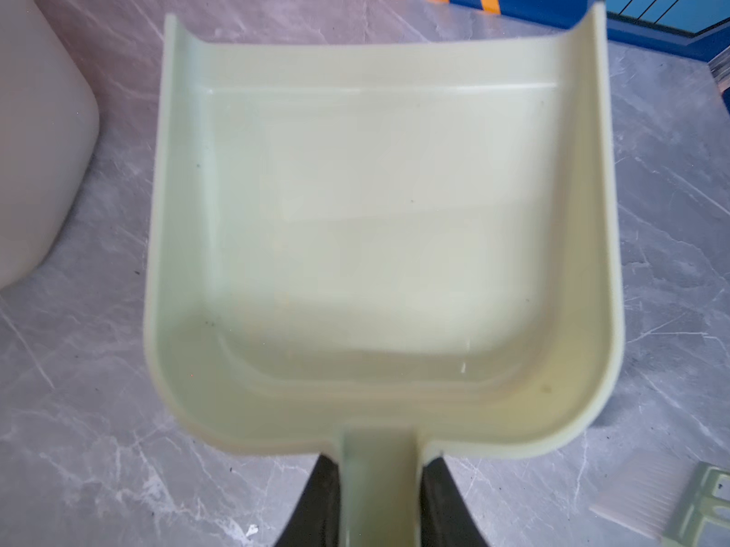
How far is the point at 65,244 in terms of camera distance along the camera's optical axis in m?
0.237

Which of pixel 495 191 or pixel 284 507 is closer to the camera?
pixel 495 191

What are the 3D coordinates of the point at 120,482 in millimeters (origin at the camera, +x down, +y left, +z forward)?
(126, 157, 209)

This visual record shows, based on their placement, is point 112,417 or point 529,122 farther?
point 112,417

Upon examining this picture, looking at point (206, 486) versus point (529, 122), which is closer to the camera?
point (529, 122)

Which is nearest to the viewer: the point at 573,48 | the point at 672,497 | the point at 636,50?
the point at 573,48

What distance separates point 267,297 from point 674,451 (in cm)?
41.5

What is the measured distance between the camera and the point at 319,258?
0.103 metres

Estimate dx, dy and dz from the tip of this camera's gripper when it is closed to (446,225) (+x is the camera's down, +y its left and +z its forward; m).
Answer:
(-0.064, -0.023, 0.004)

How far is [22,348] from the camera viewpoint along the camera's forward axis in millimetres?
217

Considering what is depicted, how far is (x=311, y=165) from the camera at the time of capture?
10.2 cm

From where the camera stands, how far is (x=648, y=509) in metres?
0.184

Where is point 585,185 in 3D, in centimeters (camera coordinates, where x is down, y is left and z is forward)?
(-2.5, -6.6, 8.8)

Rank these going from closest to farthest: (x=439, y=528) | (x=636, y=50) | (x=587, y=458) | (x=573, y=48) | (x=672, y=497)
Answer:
(x=439, y=528)
(x=573, y=48)
(x=672, y=497)
(x=587, y=458)
(x=636, y=50)

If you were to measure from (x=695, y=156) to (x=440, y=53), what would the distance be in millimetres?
562

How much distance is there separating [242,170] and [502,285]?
0.092 meters

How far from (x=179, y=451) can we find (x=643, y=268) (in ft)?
1.583

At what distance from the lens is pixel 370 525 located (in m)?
0.074

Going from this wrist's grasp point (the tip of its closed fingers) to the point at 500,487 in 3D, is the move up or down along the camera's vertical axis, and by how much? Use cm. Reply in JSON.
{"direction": "down", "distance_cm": 11.6}

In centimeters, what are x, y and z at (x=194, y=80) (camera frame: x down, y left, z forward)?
(-5.8, 5.4, 10.0)

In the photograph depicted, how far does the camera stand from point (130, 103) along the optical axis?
274 millimetres

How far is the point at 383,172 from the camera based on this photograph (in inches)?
3.95

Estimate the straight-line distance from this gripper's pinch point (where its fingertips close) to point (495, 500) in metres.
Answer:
0.221

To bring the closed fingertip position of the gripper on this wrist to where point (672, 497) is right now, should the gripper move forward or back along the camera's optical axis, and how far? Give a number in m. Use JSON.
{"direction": "forward", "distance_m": 0.091}

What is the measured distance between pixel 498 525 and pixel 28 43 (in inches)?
17.31

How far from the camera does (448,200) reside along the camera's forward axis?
0.325 feet

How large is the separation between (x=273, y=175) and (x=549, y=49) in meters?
0.096
